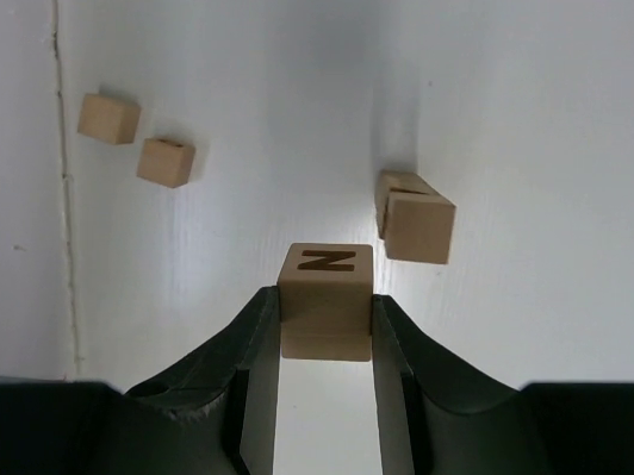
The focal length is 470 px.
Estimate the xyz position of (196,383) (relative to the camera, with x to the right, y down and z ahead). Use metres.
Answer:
(-0.020, 0.024, 0.077)

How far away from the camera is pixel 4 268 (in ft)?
1.32

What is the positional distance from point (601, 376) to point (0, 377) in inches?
20.77

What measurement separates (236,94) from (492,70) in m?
0.19

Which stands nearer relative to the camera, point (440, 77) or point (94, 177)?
point (440, 77)

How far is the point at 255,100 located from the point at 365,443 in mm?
311

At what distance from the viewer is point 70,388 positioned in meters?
0.04

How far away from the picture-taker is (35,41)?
0.36 metres

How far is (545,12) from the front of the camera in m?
0.33

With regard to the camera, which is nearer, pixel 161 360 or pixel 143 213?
pixel 143 213

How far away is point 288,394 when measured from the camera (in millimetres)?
416

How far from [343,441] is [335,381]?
0.198 ft

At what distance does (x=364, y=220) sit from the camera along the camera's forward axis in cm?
37.4

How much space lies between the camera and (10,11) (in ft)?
1.16

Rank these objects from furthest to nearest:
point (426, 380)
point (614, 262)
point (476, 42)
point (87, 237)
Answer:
1. point (87, 237)
2. point (614, 262)
3. point (476, 42)
4. point (426, 380)

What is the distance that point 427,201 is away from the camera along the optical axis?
0.719 feet

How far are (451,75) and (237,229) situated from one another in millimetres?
203

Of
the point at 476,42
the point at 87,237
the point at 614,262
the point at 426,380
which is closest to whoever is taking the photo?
the point at 426,380

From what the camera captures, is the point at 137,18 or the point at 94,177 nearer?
the point at 137,18

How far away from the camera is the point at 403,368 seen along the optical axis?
8.5cm

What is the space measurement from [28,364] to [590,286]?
0.49 metres

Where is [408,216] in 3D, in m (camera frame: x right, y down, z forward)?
(0.043, -0.010, 0.220)

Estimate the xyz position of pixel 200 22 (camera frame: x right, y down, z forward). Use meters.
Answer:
(-0.086, -0.160, 0.349)
